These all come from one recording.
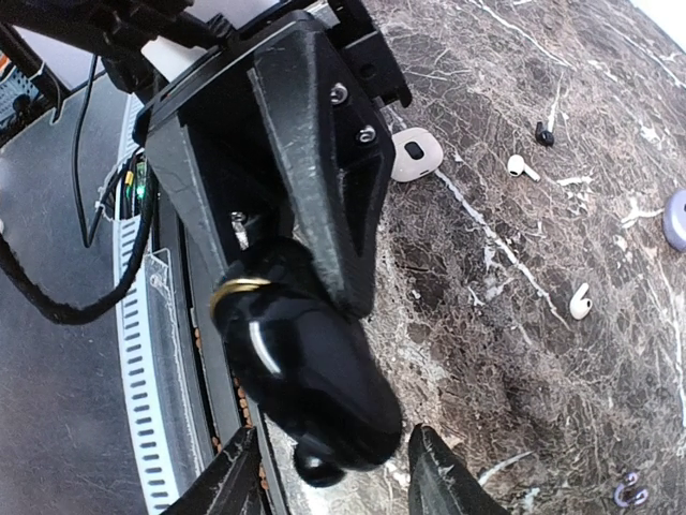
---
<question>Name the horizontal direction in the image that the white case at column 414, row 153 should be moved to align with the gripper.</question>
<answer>Left.</answer>
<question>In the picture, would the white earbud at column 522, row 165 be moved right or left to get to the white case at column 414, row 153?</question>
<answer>Left.</answer>
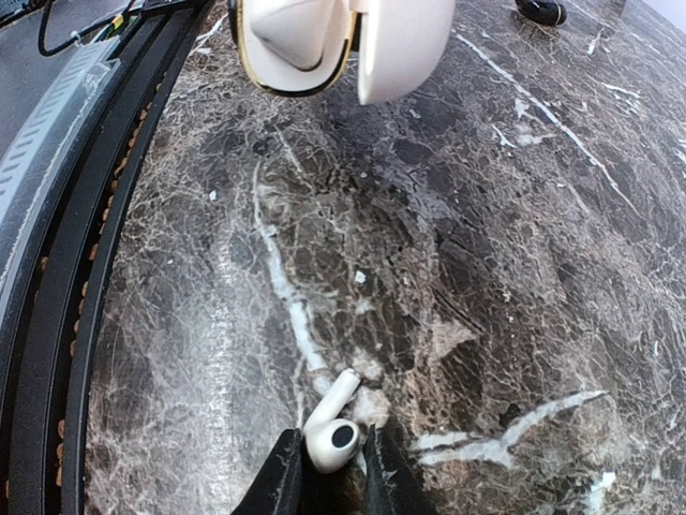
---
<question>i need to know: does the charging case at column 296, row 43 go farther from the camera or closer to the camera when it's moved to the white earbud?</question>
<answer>Farther.</answer>
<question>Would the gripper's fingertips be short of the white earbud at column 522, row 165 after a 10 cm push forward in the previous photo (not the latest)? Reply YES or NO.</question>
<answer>YES.</answer>
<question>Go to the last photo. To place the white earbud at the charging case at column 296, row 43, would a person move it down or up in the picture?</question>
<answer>Up.</answer>
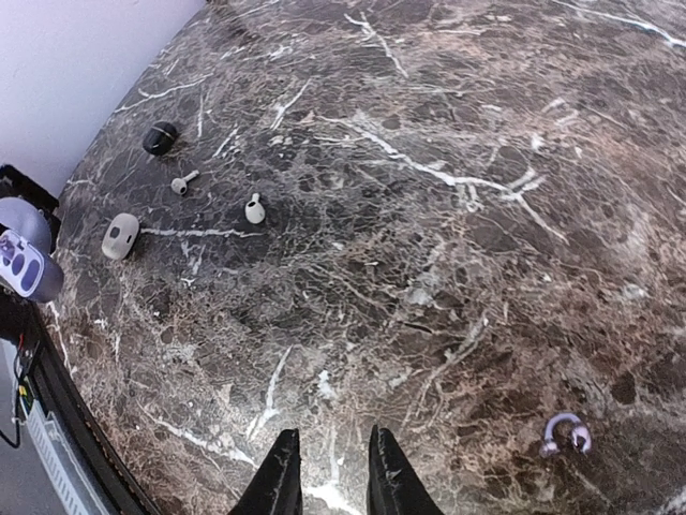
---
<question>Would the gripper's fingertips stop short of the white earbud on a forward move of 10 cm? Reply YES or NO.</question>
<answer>YES.</answer>
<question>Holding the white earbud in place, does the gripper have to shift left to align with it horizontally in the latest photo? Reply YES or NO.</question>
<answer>YES.</answer>
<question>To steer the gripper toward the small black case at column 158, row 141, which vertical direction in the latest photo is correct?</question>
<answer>Up.</answer>
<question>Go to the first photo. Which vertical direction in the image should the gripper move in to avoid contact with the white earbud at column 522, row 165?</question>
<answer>Down.</answer>
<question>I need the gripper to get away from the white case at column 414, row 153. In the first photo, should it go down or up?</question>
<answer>Down.</answer>
